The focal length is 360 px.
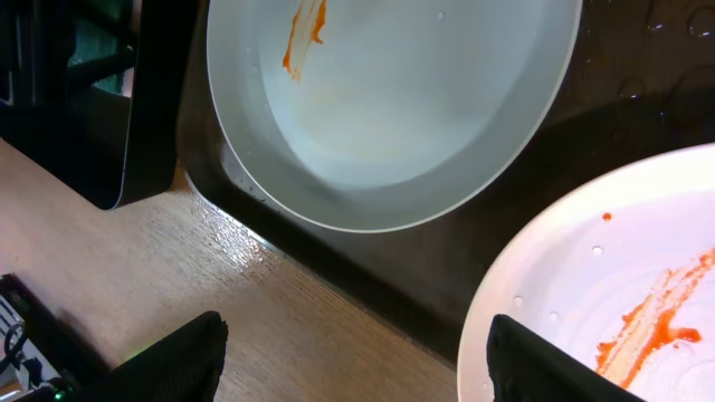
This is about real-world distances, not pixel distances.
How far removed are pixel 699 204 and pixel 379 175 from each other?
13.0 cm

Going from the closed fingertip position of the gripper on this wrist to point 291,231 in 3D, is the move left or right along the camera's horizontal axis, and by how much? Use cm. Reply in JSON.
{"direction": "left", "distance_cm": 4.1}

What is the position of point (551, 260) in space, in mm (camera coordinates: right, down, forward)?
(78, 24, 143)

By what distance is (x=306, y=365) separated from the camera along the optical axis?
244 mm

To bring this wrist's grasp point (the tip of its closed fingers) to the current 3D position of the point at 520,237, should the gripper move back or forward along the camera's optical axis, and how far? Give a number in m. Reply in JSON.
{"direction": "forward", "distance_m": 0.040}

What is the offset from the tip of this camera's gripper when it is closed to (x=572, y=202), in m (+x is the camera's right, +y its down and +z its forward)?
(0.077, -0.034, 0.033)

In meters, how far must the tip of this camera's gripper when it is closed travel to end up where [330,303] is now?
0.14

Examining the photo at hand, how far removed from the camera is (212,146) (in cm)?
25.9

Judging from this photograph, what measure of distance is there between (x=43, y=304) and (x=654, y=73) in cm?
59.6

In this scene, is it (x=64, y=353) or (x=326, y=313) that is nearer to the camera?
(x=326, y=313)

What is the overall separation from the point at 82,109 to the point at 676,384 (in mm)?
453

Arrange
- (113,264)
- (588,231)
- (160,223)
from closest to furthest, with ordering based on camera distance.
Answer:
1. (588,231)
2. (160,223)
3. (113,264)

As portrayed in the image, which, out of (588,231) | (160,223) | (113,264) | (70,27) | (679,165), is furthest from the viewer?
(113,264)

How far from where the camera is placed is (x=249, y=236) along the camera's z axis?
0.837 feet

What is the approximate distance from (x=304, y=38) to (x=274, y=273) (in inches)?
5.94

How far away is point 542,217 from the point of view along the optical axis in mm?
131

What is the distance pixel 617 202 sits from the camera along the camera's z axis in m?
0.13

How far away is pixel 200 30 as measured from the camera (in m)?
0.24

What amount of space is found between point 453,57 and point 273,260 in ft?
0.55

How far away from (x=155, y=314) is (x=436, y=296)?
0.858ft

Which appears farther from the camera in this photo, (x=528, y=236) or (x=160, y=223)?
(x=160, y=223)

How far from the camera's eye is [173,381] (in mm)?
70

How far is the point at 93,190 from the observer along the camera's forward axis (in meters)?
0.29

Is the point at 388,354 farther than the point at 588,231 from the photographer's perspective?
Yes

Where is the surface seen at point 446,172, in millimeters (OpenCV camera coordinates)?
(45, -13, 178)

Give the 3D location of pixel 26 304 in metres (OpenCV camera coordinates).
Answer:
(-0.386, 0.123, 0.422)

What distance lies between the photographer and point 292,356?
250mm
